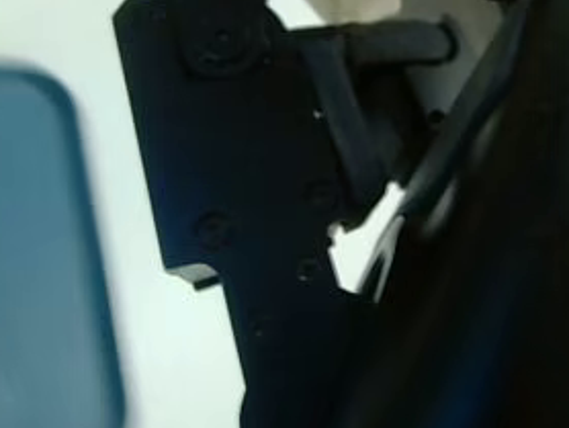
- lens-to-point [185, 211] distance (cm): 7.7
- lens-to-point [283, 244] distance (cm): 7.7
- larger camera distance point [187, 314] or point [191, 109]: point [187, 314]
- d(point [283, 244], point [185, 211]) (cm): 1.2
- point [66, 103] camera distance (cm): 43.5
- camera depth of point [297, 201] (cm): 7.7
- lens-to-point [66, 404] distance (cm): 41.0
- est. distance point [187, 314] to point [66, 103] (cm): 17.0
